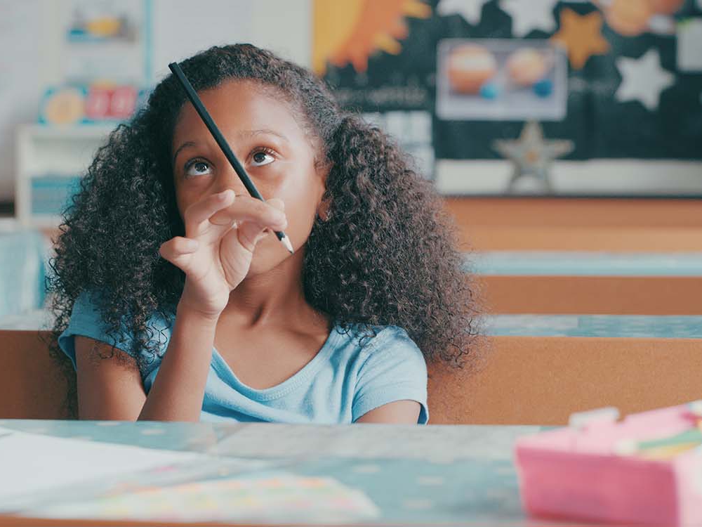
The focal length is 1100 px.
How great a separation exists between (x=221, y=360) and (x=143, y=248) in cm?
18

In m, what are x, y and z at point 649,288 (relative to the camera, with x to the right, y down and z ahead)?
(0.44, 0.04, 1.62)

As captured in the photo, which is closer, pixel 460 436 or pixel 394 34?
pixel 460 436

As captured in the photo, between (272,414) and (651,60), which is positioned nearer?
(272,414)

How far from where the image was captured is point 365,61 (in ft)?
17.0

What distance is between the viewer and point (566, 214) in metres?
3.66

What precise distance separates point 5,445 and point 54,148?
15.8ft

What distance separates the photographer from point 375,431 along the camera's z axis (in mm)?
673

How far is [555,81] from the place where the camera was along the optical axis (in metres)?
5.10

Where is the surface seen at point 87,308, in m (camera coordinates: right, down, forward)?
(-0.29, 0.05, 1.20)

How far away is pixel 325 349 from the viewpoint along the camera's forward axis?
1.21 meters

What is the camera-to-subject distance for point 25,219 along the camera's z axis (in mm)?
5027

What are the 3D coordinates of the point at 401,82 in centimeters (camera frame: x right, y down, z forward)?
(24, -85, 516)

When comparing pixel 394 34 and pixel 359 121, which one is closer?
pixel 359 121

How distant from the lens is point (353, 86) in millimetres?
5188

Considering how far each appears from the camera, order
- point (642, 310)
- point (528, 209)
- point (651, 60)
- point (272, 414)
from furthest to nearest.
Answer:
1. point (651, 60)
2. point (528, 209)
3. point (642, 310)
4. point (272, 414)

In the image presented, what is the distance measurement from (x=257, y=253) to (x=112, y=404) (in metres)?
0.21

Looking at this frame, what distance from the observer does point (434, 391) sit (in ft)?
4.00

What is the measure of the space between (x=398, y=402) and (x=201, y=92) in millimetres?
393

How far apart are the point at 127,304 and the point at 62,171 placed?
4.23m

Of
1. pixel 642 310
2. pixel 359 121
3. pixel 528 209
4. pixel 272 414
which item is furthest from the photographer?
pixel 528 209

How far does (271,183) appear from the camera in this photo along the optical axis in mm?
1169

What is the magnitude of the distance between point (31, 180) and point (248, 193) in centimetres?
421
